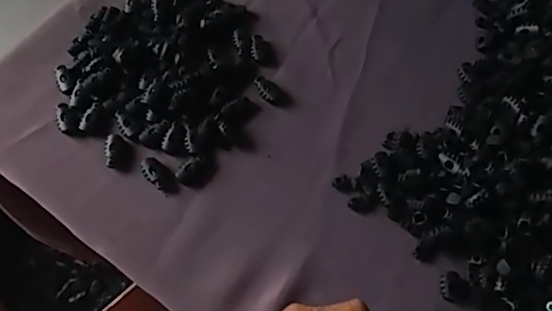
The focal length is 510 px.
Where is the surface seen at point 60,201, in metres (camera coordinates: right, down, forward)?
(-0.176, 0.038, 0.417)

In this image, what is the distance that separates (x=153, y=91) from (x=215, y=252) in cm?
15.0

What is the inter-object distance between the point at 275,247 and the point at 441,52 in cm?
24.6

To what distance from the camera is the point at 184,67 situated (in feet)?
1.498

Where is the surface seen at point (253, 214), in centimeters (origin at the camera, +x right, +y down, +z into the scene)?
(-1.9, 4.9, 42.4)

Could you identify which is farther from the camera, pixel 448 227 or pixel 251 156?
pixel 251 156

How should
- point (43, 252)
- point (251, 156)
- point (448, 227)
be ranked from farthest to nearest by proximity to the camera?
point (43, 252) → point (251, 156) → point (448, 227)

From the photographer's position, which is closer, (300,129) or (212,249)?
(212,249)

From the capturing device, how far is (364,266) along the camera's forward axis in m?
0.410

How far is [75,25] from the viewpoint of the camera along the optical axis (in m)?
0.483

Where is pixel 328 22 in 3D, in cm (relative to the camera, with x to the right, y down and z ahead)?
(5.1, -13.0, 49.7)

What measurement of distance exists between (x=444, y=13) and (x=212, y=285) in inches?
13.38

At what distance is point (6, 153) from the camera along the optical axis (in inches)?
17.01

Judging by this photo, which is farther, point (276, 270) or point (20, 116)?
point (20, 116)

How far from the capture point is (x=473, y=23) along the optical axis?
49.7 cm

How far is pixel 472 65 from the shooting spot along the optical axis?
0.479m

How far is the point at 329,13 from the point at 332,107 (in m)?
0.103

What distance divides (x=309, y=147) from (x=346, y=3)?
6.35 inches

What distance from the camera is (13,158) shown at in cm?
43.0

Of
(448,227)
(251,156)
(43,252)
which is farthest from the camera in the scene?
(43,252)

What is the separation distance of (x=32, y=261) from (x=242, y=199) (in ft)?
2.009

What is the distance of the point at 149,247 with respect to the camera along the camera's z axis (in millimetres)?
405

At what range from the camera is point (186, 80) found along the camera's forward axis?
445 mm
